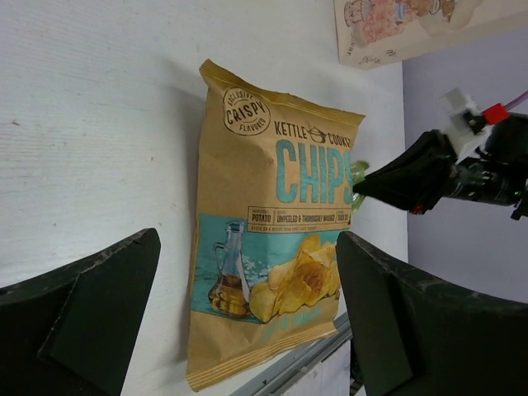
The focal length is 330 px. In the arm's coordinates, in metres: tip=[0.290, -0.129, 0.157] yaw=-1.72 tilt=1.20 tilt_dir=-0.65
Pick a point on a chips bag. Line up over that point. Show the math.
Chips bag: at (274, 204)
Going straight down, the gripper lands at: (106, 232)
Error right in the picture ≈ 0.103 m
Error up in the picture ≈ 0.024 m
Picture right, in the arm's axes = (cos(yaw), sin(yaw)) = (cos(-1.72), sin(-1.72)) = (-0.149, -0.989)
Picture up, in the arm's axes = (-sin(yaw), cos(yaw)) = (0.989, -0.149)
Move = error right × picture right + error up × picture up = 0.103 × (-0.149, -0.989) + 0.024 × (0.989, -0.149) = (0.008, -0.105) m
New position = tip + move = (0.290, -0.129) + (0.008, -0.105) = (0.298, -0.234) m
Distance to move = √(0.008² + (-0.105)²) = 0.105 m
Lined up before moving (within 0.02 m)? 0.105 ≥ 0.02, so no
